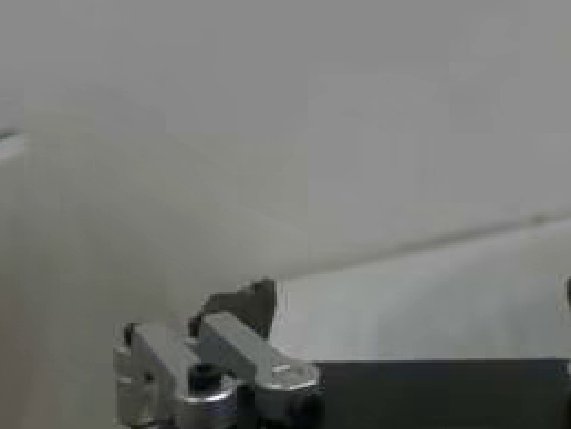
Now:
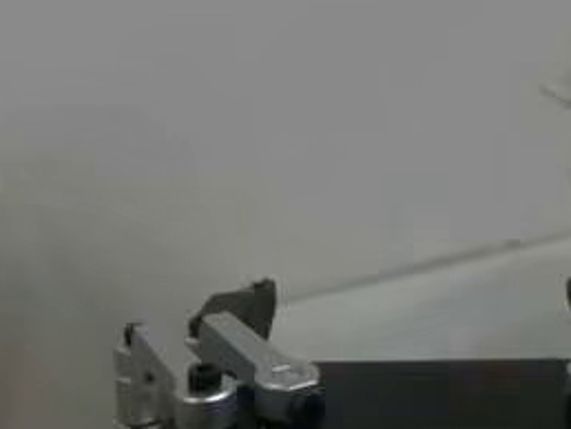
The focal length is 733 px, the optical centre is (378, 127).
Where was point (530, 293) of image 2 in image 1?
[559, 264]
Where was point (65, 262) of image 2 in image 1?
[90, 228]
